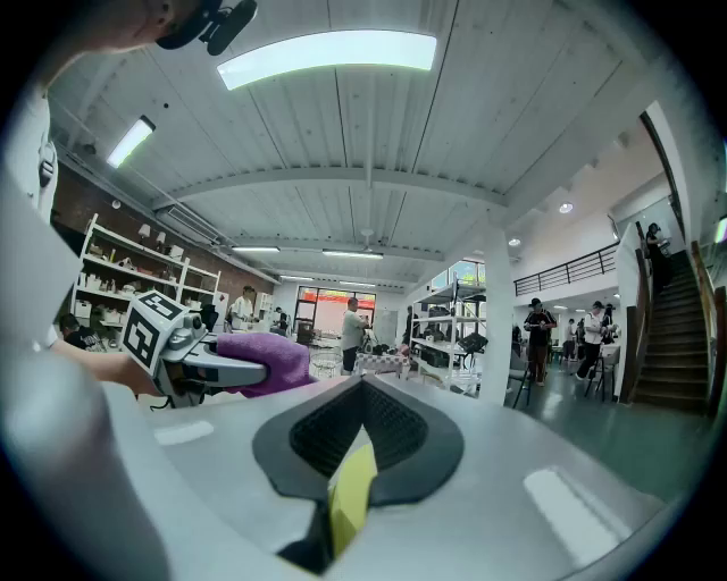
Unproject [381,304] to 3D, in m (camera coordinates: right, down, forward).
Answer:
(0.544, 0.444, 5.263)

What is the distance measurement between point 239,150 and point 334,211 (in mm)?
1552

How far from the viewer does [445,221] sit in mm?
2416

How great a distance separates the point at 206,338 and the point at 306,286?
5279mm

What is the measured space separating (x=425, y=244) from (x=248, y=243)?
12.838ft

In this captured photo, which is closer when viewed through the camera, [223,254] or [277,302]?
[223,254]

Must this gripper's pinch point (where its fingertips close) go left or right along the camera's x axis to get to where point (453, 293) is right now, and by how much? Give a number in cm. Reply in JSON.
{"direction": "right", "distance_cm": 112.6}

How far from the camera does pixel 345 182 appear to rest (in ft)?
5.379

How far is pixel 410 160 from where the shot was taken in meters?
1.476

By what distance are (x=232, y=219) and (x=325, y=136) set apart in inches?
102.61

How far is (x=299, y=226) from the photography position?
3.002 metres

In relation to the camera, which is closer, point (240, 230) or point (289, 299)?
point (240, 230)

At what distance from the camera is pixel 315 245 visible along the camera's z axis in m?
3.504

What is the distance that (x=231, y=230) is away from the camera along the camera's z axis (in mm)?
3160

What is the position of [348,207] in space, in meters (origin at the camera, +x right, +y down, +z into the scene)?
(-0.228, -1.244, 2.404)

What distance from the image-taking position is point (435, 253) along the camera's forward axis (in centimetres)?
344.6

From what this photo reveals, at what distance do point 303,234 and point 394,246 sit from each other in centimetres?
188.3

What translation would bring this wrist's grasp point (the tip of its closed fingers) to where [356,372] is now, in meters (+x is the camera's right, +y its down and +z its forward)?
(-0.109, 1.248, 2.444)

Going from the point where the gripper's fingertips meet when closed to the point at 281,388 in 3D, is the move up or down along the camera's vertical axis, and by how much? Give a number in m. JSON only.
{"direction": "down", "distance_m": 0.073}

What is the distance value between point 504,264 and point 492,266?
0.527 ft

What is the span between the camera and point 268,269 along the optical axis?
179.21 inches

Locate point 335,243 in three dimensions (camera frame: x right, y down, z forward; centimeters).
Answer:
(-58.6, -99.2, 351.9)

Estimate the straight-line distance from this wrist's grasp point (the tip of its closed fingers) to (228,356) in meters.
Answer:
0.181

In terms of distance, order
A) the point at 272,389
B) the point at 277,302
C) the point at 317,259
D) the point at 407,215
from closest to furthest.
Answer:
the point at 272,389 < the point at 407,215 < the point at 317,259 < the point at 277,302

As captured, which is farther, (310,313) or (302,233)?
(310,313)

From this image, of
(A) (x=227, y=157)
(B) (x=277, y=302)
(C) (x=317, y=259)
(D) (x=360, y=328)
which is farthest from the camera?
(B) (x=277, y=302)

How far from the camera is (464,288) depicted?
2222 millimetres
